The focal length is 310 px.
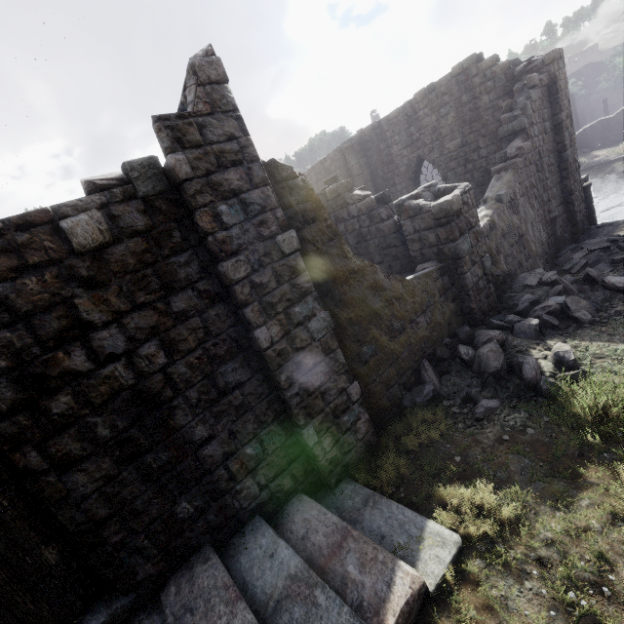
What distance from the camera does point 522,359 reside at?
6.23 m

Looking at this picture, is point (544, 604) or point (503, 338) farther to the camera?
point (503, 338)

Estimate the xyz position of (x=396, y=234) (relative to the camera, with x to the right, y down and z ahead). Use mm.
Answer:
(2473, -2273, 9148)

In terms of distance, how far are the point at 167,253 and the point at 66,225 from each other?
3.51ft

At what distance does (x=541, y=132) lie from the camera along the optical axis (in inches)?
466

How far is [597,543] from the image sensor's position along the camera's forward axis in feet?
11.3

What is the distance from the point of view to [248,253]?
4.49 meters

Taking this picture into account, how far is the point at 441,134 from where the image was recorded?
15820mm

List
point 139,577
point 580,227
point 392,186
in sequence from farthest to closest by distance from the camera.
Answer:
point 392,186
point 580,227
point 139,577

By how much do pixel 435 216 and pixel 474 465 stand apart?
17.9 feet

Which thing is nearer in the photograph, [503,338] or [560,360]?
[560,360]

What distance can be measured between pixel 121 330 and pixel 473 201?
8.26 meters

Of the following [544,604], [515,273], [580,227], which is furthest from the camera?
[580,227]

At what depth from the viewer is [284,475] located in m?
5.10

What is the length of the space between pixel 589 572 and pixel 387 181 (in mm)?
19411

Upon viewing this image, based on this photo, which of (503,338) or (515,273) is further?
(515,273)

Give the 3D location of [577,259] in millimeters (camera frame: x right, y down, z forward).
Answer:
(9780, -1920, 11484)

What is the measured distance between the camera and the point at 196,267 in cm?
436

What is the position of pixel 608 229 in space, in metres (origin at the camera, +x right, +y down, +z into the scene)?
(12.41, -3.44, 13.04)

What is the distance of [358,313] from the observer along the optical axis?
6078 millimetres

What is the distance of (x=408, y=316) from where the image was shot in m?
6.93

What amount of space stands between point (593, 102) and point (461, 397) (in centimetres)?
8270

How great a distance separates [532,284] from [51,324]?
11.0m
